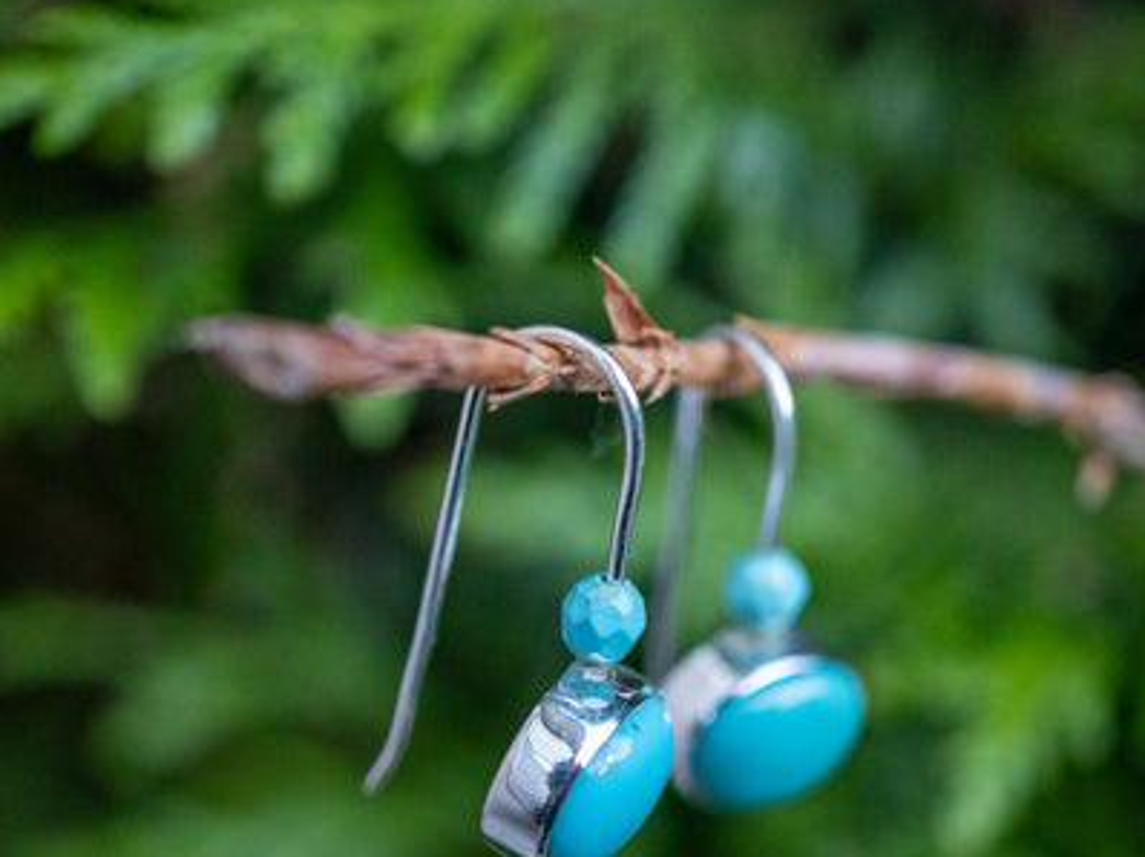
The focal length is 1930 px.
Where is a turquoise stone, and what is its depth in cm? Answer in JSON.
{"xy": [614, 792], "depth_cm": 10.0}
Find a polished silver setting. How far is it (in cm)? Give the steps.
Location: (556, 754)
Edge pixels: (496, 849), (617, 665)
Apparent span = sqrt((617 - 496)**2 + (849 - 665)**2) = 220 px
True span ~ 1.1 cm
Distance = focal length * true span / apparent span = 1930 * 1.1 / 220 = 9.7 cm
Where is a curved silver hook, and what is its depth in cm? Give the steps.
Location: (455, 516)
Edge pixels: (363, 786), (611, 355)
Apparent span = sqrt((611 - 363)**2 + (786 - 355)**2) = 497 px
True span ~ 2.8 cm
Distance = focal length * true span / apparent span = 1930 * 2.8 / 497 = 10.9 cm
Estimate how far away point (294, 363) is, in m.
0.09
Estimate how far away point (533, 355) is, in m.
0.09
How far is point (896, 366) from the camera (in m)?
0.12
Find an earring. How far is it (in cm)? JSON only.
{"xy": [588, 706], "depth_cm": 10.1}
